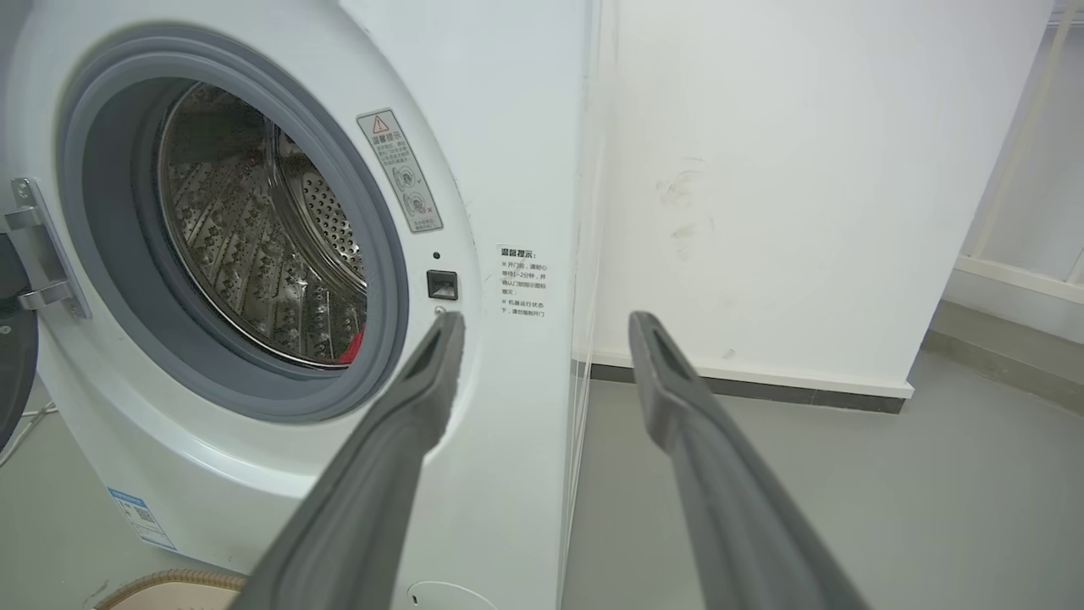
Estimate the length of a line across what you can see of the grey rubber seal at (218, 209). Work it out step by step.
Actual size: about 33.3 cm
Opposite edges: (106, 41), (352, 409)
Size in pixels = sqrt((352 - 106)^2 + (409 - 41)^2) = 443 px
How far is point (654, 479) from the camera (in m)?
0.739
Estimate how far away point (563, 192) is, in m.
0.244
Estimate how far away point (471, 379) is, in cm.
31.4
